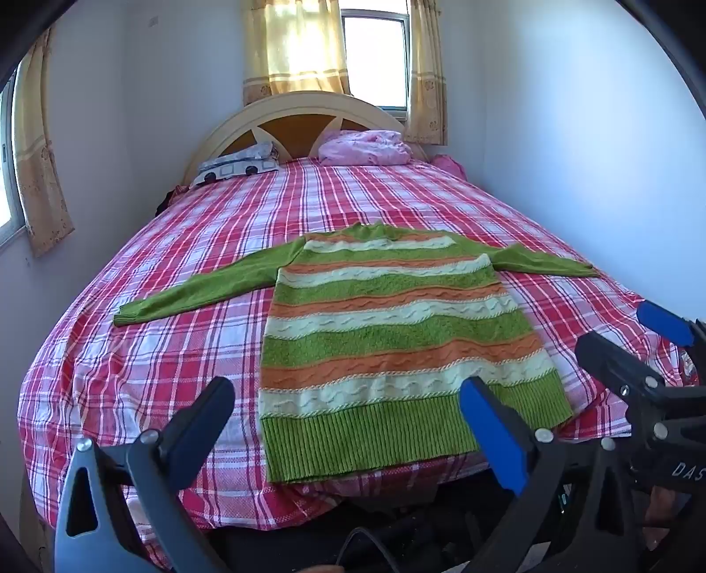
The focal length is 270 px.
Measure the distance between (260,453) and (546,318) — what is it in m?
0.469

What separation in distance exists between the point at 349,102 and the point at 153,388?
195.7cm

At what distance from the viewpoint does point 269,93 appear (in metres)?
1.424

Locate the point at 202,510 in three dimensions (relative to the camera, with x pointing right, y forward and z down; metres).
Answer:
(-0.152, 0.194, 0.224)

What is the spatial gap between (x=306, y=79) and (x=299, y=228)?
61.26 inches

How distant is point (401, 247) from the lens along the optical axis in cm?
55.3

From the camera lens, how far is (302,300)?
42.8 cm

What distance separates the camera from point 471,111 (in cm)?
165.5

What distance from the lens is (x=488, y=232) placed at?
0.640m

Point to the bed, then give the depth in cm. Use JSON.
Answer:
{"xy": [132, 352], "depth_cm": 34.7}

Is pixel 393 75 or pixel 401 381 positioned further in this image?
pixel 393 75

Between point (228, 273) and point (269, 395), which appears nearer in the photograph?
point (269, 395)

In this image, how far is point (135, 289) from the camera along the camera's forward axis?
0.508 metres

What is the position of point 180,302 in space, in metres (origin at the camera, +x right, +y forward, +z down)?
(-0.312, 0.448, 0.002)

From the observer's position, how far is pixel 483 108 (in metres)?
1.644

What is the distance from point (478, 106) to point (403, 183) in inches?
61.44

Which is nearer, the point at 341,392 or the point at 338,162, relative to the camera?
the point at 341,392

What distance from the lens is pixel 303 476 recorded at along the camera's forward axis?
22.1 cm
